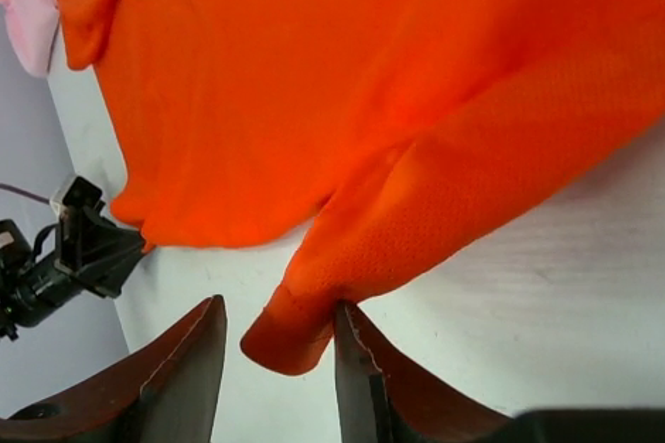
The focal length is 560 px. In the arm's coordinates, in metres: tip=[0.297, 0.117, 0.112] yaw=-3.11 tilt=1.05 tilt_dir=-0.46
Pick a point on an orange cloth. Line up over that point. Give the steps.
Orange cloth: pixel (296, 331)
Where the gripper would land: (292, 304)
Error right in the picture ≈ 0.002 m
Error up in the picture ≈ -0.007 m
Picture right, in the arm's axes = (cos(yaw), sin(yaw)) = (cos(-3.11), sin(-3.11)) = (-1.000, -0.032)
Picture up, in the arm's axes = (-sin(yaw), cos(yaw)) = (0.032, -1.000)
Move = error right × picture right + error up × picture up = 0.002 × (-1.000, -0.032) + (-0.007) × (0.032, -1.000) = (-0.002, 0.007) m
Target = tip + move = (0.297, 0.117) + (-0.002, 0.007) = (0.295, 0.124) m
Length of the move = √((-0.002)² + 0.007²) = 0.007 m
Lined up before moving (within 0.02 m)? 0.007 < 0.02, so yes
